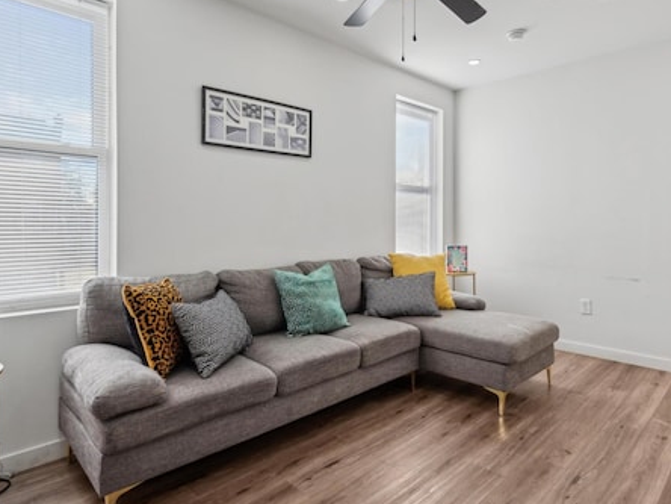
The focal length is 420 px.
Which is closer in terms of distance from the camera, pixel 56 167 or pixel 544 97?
pixel 56 167

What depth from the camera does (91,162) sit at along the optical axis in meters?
2.51

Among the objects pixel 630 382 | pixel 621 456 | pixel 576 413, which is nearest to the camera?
pixel 621 456

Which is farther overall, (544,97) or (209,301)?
(544,97)

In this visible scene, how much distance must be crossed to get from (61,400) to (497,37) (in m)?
3.87

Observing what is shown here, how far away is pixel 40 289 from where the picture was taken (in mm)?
2390

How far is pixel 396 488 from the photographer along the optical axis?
202 cm

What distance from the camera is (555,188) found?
3.96 meters

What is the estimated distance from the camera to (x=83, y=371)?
1.99 m

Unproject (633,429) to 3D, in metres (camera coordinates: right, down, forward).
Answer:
(1.81, 1.07, 2.45)

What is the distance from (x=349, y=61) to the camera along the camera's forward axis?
3690mm

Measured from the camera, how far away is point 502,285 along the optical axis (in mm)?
4441

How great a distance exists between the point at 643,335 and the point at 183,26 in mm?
4296

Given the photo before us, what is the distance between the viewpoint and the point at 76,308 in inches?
96.1

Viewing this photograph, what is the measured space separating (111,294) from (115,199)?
0.58 metres

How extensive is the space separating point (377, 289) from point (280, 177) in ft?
3.84

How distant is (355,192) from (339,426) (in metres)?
2.01

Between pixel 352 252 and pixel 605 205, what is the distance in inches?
92.4

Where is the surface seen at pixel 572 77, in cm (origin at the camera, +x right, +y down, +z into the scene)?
(227, -167, 377)

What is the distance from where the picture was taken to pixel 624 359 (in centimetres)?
357

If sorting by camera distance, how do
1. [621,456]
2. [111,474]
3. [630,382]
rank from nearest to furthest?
[111,474]
[621,456]
[630,382]

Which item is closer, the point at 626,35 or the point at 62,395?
the point at 62,395

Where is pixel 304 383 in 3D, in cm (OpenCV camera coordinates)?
(-16, 72, 240)
